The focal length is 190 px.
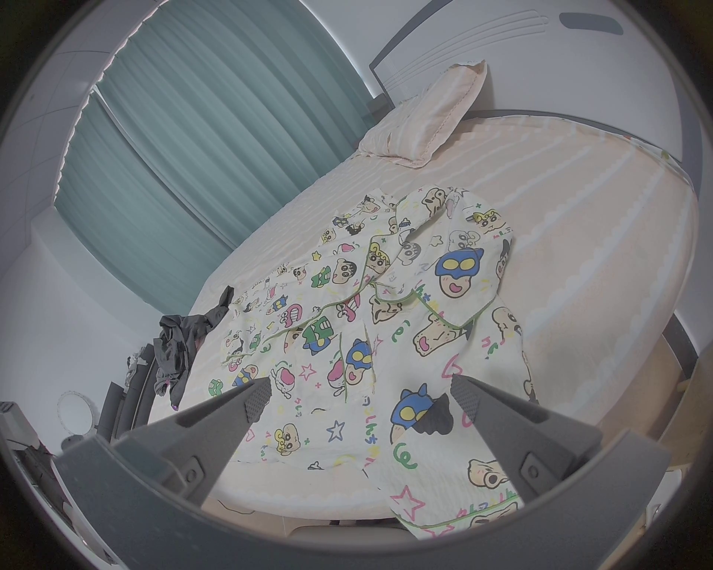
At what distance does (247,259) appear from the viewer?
84.4 cm

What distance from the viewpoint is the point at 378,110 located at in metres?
1.075

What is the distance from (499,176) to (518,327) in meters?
0.290

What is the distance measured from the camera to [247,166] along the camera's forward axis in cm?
124.3

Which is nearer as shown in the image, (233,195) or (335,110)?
(335,110)

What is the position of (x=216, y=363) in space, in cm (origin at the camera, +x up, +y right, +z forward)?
(-19.8, -35.3, 40.0)

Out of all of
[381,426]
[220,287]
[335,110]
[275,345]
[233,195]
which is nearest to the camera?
[381,426]

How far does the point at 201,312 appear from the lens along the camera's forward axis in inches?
32.68

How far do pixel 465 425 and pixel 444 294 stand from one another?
10.8cm

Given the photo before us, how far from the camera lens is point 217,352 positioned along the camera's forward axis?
43.2 centimetres

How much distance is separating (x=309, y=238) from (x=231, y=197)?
1373 millimetres

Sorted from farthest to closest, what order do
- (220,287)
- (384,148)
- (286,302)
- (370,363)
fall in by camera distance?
(220,287), (384,148), (286,302), (370,363)

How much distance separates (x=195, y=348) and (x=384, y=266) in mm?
705

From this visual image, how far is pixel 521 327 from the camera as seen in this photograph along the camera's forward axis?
0.135 m

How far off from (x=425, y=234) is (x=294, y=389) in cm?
28.0

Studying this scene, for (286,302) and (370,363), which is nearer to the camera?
(370,363)

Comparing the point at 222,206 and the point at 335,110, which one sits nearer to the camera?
the point at 335,110

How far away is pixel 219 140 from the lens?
1055 mm

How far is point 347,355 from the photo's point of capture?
0.716 feet

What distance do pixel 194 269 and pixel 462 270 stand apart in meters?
2.307

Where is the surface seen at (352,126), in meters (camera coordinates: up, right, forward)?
(1.290, -0.026, 1.294)

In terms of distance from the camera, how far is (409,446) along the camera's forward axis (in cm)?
12.2

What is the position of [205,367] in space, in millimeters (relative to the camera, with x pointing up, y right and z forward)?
(-230, -421, 428)
